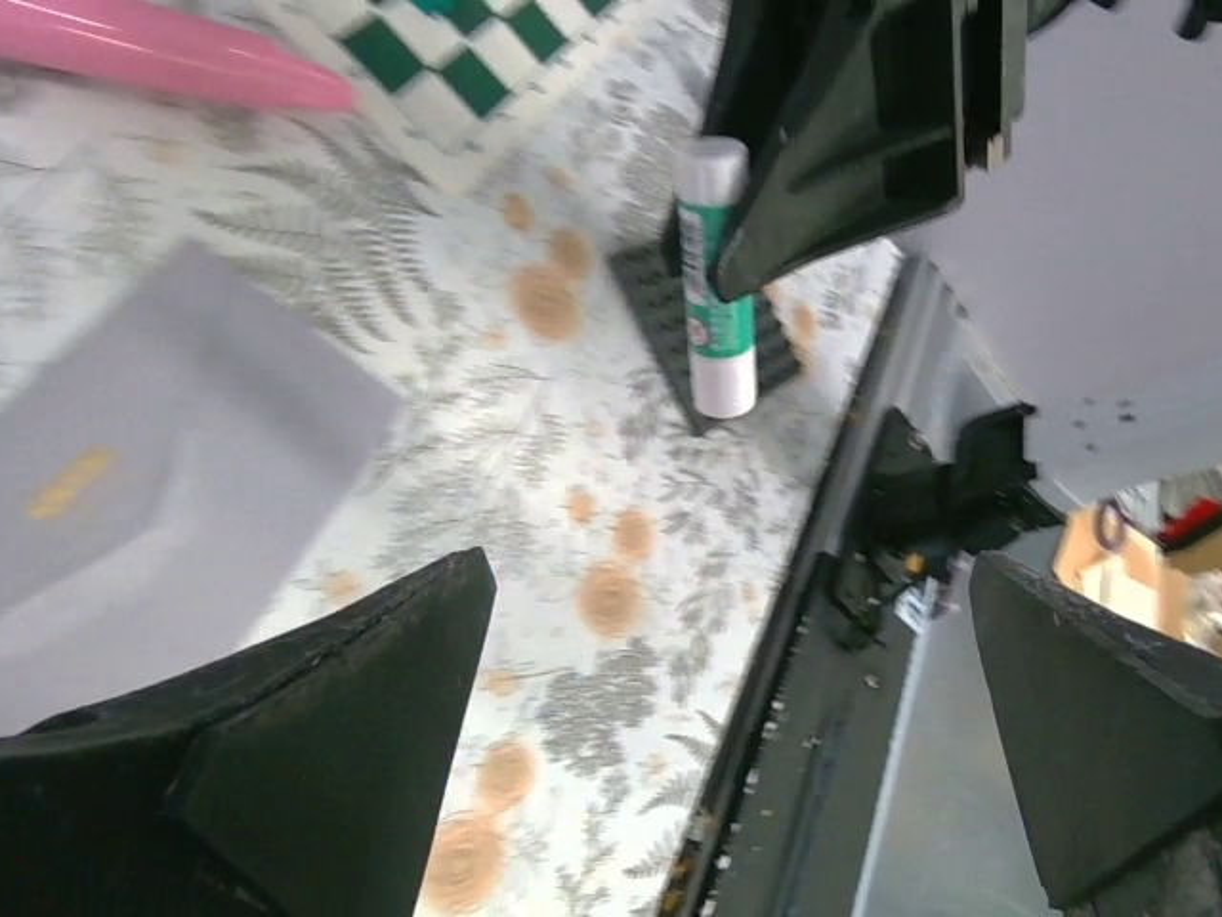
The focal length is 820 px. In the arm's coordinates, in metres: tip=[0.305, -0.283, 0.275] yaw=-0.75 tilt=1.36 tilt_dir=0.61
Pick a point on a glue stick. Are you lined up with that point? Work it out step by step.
Glue stick: at (713, 163)
Going straight down, the gripper lands at: (261, 700)
Error right in the picture ≈ 0.015 m
Error up in the picture ≈ 0.119 m
Picture right, in the arm's axes = (cos(yaw), sin(yaw)) = (cos(-0.75), sin(-0.75)) = (0.732, -0.682)
Picture up, in the arm's axes = (-sin(yaw), cos(yaw)) = (0.682, 0.732)
Move = error right × picture right + error up × picture up = 0.015 × (0.732, -0.682) + 0.119 × (0.682, 0.732) = (0.092, 0.077) m
Target = tip + move = (0.305, -0.283) + (0.092, 0.077) = (0.397, -0.206) m
Distance to move = √(0.092² + 0.077²) = 0.120 m
Lined up (within 0.02 m)? 0.120 ≥ 0.02, so no
